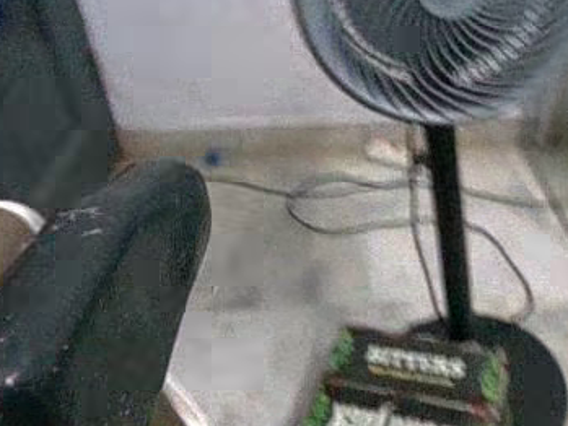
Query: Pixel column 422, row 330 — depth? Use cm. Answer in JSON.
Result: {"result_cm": 104.4}
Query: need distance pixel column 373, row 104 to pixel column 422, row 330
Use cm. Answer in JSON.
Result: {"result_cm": 56.9}
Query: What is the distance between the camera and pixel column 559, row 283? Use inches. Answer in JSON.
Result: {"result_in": 43.0}
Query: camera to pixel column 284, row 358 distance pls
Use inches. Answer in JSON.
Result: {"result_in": 41.8}
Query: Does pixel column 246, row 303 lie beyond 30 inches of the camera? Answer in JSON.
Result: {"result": true}
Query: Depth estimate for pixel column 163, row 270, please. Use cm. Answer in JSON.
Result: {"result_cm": 8.7}
